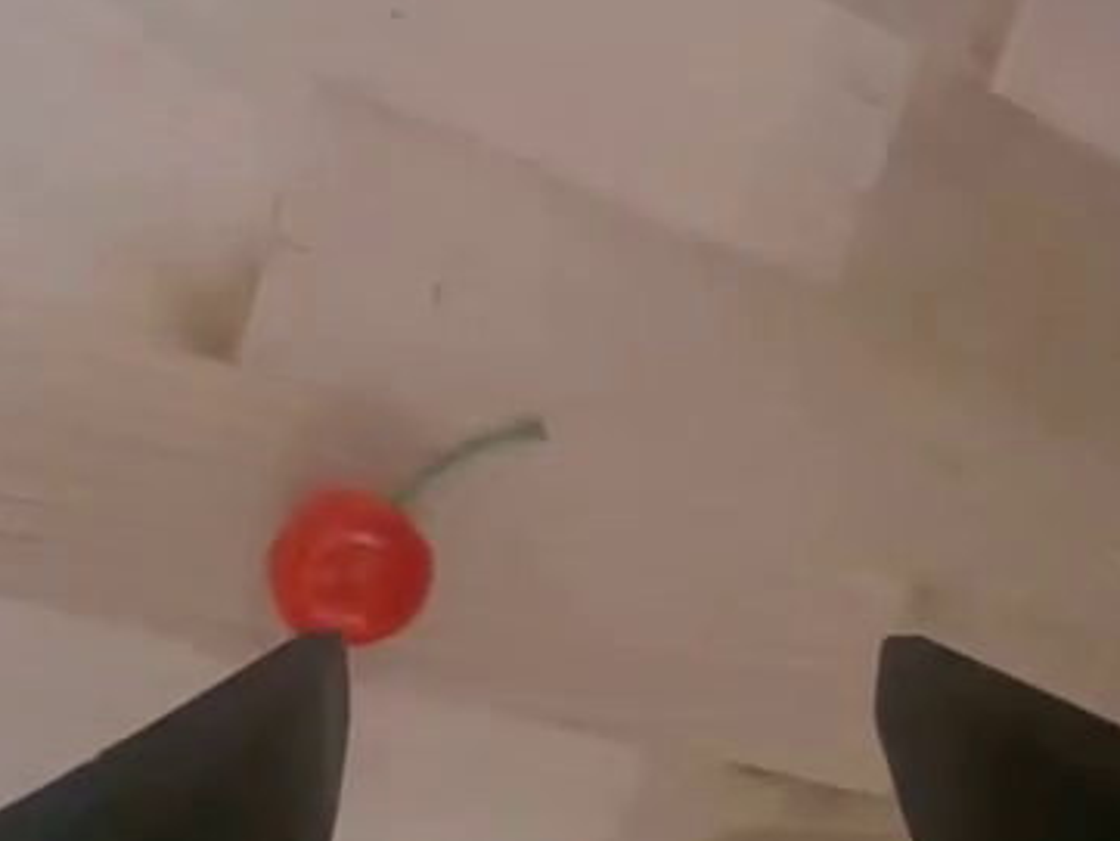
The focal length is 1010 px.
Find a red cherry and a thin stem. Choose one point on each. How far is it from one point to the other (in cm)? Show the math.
Red cherry: at (349, 550), depth ~ 16.3 cm
Thin stem: at (522, 429), depth ~ 18.3 cm
Offset across the image ~ 3.5 cm
Depth offset = 18.3 - 16.3 = 2.0 cm
Distance = sqrt(offset across the image**2 + depth offset**2) = sqrt(3.5**2 + 2.0**2) = 4.0 cm
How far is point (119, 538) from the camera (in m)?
0.167
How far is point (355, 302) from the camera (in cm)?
17.0
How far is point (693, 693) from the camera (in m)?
0.203
